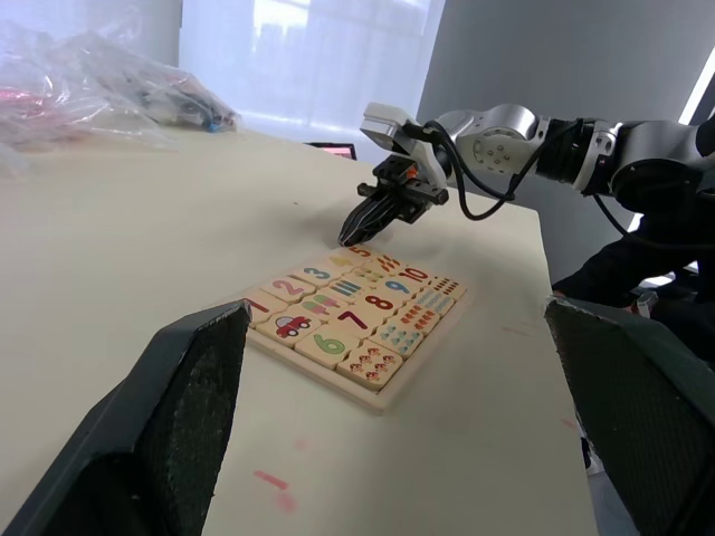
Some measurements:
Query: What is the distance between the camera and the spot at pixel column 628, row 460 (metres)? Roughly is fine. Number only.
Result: 0.07
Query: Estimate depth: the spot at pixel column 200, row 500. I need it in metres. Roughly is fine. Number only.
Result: 0.07
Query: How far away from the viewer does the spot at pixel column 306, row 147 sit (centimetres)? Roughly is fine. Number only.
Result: 84
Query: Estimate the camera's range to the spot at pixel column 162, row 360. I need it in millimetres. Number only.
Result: 66
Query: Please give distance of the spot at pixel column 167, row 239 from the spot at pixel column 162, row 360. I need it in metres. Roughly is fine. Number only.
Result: 0.31
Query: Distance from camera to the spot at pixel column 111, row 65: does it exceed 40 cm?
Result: Yes.
